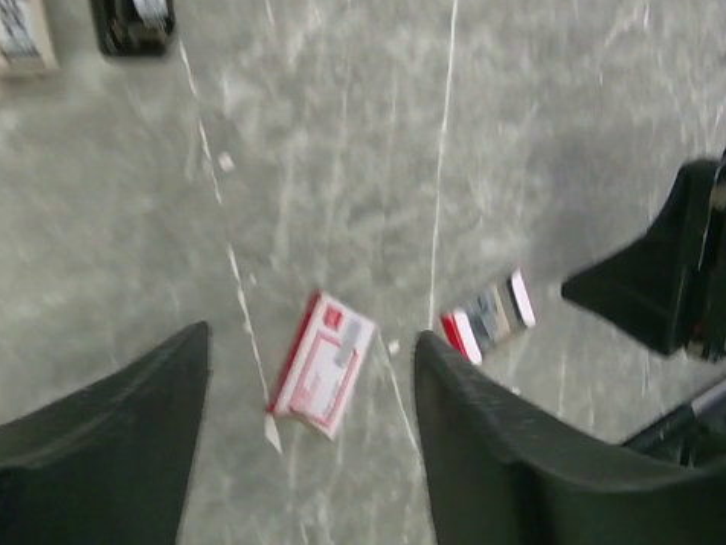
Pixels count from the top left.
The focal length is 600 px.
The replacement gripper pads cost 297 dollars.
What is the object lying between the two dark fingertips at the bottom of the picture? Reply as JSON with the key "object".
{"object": "small red-and-white box"}
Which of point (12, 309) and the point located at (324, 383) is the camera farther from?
The point located at (324, 383) is further away.
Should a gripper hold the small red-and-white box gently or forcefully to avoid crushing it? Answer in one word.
Gently
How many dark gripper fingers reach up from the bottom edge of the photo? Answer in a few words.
Two gripper fingers
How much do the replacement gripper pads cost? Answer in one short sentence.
They cost 297 dollars.
